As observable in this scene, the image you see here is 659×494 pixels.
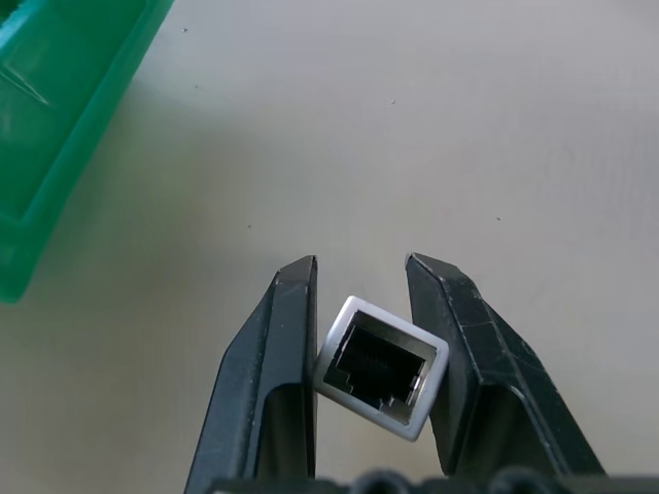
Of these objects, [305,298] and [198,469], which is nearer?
[198,469]

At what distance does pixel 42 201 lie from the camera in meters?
0.09

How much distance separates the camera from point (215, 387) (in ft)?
0.20

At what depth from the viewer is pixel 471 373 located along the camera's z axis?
0.203 ft

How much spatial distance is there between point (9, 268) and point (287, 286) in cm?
6.2

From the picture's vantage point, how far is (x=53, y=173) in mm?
94

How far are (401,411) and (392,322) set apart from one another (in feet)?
0.05

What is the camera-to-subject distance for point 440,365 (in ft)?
0.23

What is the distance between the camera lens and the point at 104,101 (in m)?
0.10

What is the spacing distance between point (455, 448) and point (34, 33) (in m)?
0.12

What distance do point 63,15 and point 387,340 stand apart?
10.0 cm

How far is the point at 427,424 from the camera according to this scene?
4.16 inches

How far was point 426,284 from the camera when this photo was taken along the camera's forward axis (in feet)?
0.28

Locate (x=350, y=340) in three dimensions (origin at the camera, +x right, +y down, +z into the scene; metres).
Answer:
(0.004, 0.017, 0.074)

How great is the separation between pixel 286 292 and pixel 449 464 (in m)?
0.04

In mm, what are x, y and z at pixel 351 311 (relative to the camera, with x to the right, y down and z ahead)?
(4, 11, 74)

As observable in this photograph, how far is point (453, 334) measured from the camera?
6.9cm

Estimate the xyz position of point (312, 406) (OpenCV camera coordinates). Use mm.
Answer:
(-3, 25, 64)

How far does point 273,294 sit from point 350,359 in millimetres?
19
